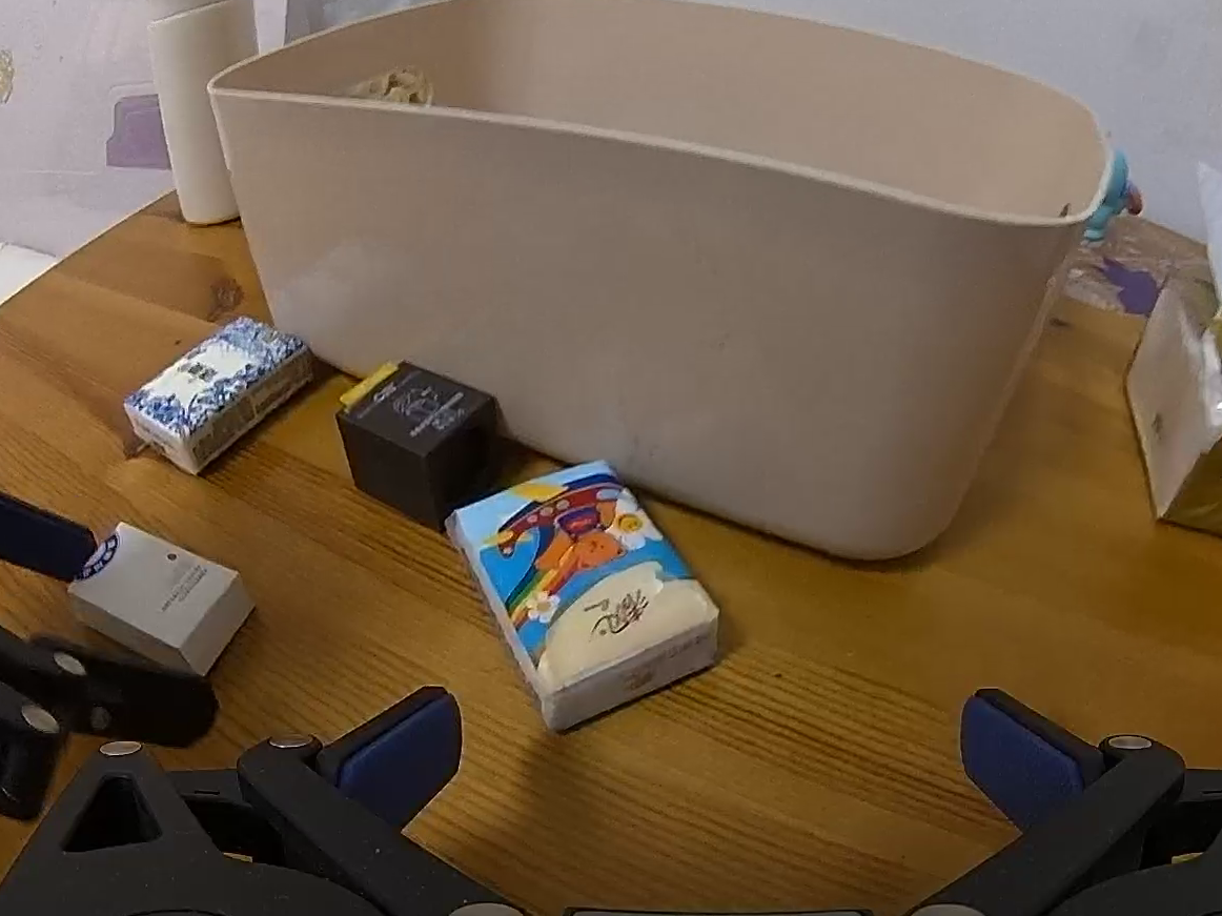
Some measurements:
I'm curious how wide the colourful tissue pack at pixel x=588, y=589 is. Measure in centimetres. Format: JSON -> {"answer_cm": 4.9}
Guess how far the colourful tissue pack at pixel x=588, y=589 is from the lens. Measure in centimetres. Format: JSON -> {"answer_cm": 19.1}
